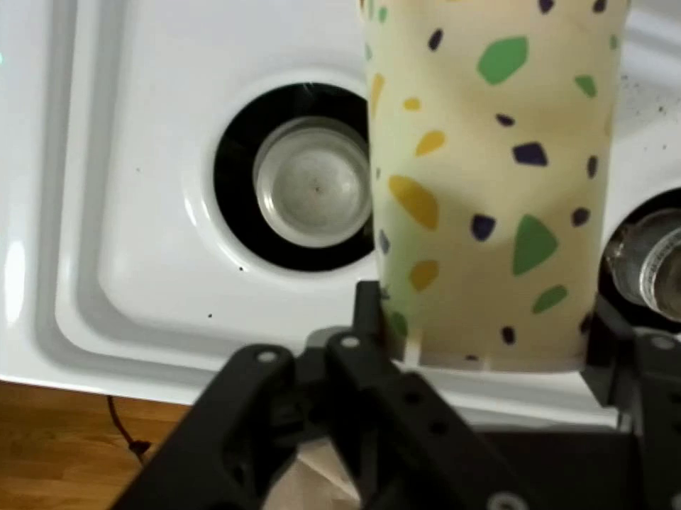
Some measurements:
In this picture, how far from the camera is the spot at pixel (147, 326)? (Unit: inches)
12.0 inches

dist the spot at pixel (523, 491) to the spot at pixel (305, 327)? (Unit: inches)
9.7 inches

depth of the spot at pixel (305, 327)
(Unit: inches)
12.3 inches

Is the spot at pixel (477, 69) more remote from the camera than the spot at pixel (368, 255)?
no

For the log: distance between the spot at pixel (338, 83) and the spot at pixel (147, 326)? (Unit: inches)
6.8 inches

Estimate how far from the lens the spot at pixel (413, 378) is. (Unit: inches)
3.9 inches

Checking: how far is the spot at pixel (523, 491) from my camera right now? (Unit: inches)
2.8 inches

